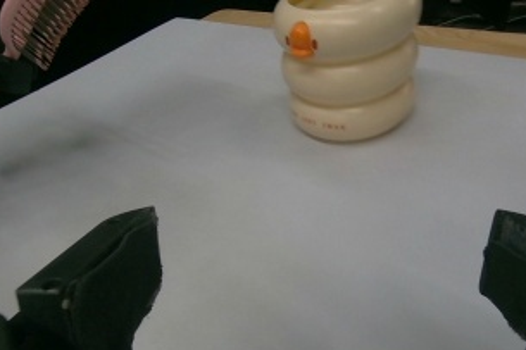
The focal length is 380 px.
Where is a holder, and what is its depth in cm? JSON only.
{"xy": [349, 73], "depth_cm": 25.1}
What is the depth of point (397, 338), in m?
0.18
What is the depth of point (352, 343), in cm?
18.2
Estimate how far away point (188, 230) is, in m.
0.26
